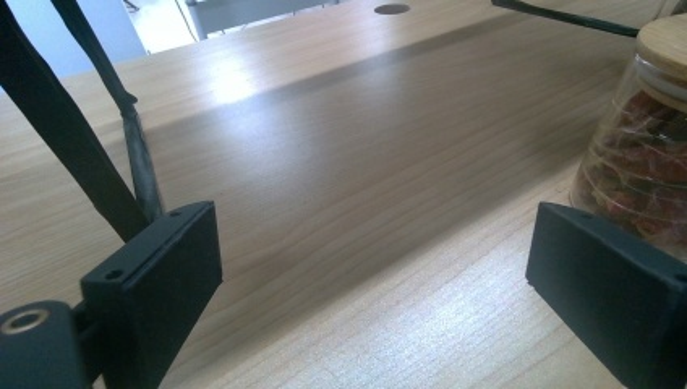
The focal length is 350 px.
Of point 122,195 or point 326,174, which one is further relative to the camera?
point 326,174

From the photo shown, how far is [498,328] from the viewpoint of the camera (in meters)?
0.14

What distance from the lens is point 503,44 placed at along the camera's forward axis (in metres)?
0.35

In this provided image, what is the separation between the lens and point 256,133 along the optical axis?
0.879 feet

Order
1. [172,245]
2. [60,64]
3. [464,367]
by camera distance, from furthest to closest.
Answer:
[60,64], [464,367], [172,245]

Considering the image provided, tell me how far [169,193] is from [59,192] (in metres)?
0.08

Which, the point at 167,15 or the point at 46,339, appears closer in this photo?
the point at 46,339

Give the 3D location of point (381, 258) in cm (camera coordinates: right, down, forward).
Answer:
(1.9, 3.1, 17.2)

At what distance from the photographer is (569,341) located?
0.442 feet

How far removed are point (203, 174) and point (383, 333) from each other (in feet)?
0.53

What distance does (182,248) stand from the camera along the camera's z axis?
0.08 meters

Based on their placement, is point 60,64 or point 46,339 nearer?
point 46,339

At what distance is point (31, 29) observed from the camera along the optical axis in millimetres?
1285

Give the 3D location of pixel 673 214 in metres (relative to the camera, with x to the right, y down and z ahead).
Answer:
(0.138, 0.008, 0.146)

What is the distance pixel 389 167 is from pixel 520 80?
15.9 cm

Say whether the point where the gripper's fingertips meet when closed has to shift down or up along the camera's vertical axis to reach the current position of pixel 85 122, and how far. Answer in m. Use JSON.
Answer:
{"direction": "up", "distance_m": 0.034}

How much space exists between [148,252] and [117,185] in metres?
0.09

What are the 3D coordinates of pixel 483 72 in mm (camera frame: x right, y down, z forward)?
(125, -109, 311)

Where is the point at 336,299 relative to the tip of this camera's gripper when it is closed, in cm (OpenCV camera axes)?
(-1.3, 3.9, 4.4)

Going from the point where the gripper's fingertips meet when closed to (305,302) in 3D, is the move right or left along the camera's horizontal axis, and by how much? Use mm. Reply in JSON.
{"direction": "left", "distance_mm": 26}

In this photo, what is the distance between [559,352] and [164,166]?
252 millimetres

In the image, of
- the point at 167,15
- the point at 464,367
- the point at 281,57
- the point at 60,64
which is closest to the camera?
the point at 464,367

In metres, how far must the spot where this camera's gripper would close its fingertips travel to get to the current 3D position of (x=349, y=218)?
0.08

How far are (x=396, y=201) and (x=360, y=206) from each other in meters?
0.02

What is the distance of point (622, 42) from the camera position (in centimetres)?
33.0

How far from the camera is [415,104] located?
0.28 metres

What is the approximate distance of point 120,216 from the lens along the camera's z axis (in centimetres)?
14.9
